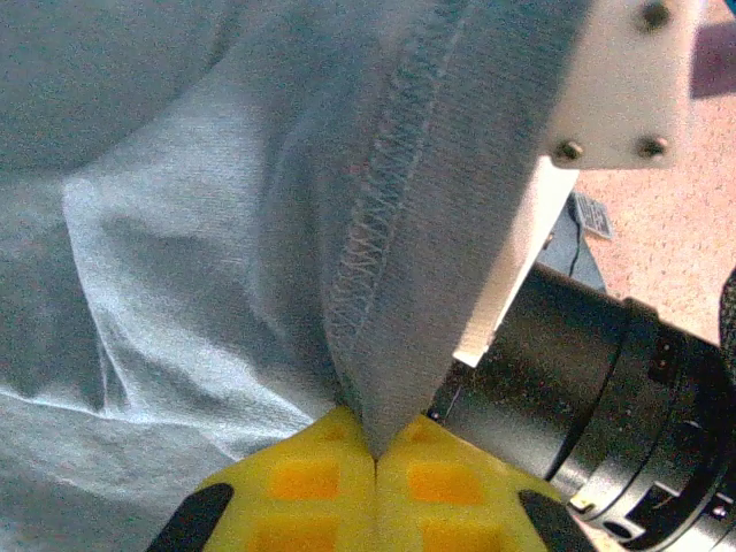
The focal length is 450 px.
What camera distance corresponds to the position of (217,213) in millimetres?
133

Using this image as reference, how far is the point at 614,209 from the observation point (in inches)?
12.77

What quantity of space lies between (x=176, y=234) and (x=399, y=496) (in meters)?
0.111

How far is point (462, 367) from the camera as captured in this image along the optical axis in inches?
4.12

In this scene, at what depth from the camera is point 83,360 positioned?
19.4 cm

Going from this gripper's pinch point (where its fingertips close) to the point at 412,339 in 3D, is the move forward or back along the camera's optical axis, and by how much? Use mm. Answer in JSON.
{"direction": "back", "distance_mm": 17}

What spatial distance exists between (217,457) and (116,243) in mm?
108

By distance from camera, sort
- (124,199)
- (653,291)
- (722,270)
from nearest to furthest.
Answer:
(124,199)
(653,291)
(722,270)

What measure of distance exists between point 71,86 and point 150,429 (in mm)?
183

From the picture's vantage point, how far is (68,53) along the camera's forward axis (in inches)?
9.47

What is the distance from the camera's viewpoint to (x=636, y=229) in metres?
0.325

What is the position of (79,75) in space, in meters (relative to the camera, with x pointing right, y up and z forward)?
(-0.155, 0.108, 0.239)

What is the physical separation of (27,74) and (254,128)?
0.628 feet

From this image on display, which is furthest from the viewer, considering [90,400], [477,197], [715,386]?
[90,400]

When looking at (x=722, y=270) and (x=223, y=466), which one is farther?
(x=722, y=270)

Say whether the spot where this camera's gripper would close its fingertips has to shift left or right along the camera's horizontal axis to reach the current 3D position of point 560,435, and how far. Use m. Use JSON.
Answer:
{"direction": "right", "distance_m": 0.042}

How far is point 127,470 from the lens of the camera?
191 millimetres

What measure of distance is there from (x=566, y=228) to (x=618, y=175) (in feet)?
0.258

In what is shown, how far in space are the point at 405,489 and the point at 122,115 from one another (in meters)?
0.251

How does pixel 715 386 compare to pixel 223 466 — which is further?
pixel 223 466

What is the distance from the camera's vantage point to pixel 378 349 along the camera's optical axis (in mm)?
79

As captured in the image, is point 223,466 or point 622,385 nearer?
point 622,385

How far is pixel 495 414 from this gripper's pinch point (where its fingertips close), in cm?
3.0

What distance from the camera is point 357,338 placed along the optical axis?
82 mm

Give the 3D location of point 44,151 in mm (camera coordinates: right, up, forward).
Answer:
(-162, 62, 221)

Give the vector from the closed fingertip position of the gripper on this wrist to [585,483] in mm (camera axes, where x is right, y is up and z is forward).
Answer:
(48, -13, 7)

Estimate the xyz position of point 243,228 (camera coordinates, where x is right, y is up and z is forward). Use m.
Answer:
(-0.036, 0.014, 0.129)
